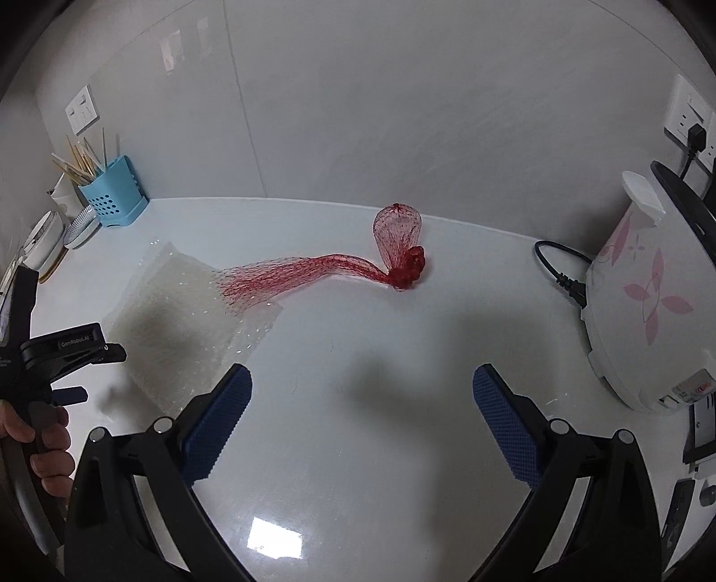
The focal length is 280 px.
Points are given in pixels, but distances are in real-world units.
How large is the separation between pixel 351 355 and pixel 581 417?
252 mm

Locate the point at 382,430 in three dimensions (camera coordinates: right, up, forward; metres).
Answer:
(0.014, -0.116, 0.211)

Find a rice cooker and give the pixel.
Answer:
(648, 305)

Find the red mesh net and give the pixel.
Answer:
(322, 273)

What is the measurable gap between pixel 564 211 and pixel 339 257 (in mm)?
294

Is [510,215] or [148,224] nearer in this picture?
[510,215]

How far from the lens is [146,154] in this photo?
13.40 inches

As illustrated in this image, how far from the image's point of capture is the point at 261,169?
1.141 feet

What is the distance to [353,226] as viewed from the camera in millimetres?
348

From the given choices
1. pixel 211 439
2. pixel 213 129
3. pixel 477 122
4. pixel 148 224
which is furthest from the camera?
pixel 148 224

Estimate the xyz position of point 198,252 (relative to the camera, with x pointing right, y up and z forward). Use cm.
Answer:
(-23.5, 5.6, 33.6)

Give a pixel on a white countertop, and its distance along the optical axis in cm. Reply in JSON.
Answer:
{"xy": [402, 358], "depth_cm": 24.8}

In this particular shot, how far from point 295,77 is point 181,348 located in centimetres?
32.5

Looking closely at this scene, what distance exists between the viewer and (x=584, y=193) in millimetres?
247

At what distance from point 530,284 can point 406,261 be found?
6.34 inches

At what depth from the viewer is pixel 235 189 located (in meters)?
0.39

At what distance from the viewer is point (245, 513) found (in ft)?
0.53

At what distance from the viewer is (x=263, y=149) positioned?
31.9cm

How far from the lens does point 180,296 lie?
0.957 ft

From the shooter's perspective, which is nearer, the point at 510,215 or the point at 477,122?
the point at 477,122

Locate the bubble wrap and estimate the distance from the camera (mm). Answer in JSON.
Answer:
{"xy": [178, 313], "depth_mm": 277}
